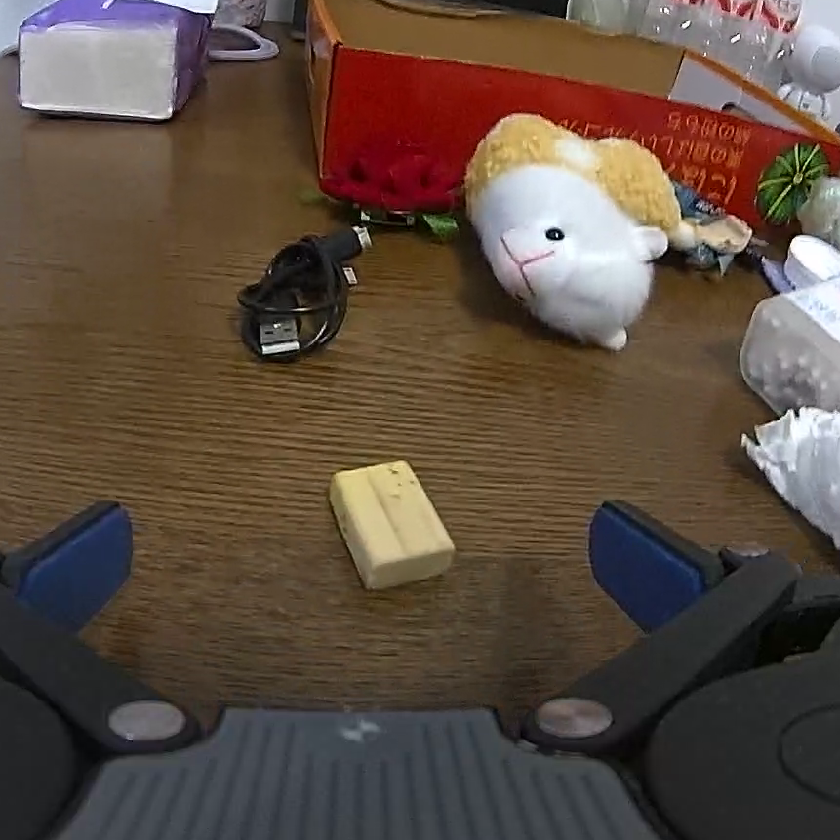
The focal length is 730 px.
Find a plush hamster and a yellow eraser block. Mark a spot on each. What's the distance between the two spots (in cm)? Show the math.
Plush hamster: at (571, 230), depth: about 25.1 cm
Yellow eraser block: at (392, 523), depth: about 17.3 cm
Difference in the image plane: about 10.6 cm
Depth difference = 25.1 - 17.3 = 7.8 cm
Straight-line distance = sqrt(difference in the image plane^2 + depth difference^2) = sqrt(10.6^2 + 7.8^2) = 13.2 cm
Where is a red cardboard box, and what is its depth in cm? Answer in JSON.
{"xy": [465, 102], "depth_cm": 34.3}
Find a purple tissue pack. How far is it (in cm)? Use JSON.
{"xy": [112, 55], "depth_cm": 38.6}
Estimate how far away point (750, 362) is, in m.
0.255
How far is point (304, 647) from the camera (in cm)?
15.3
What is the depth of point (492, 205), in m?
0.275
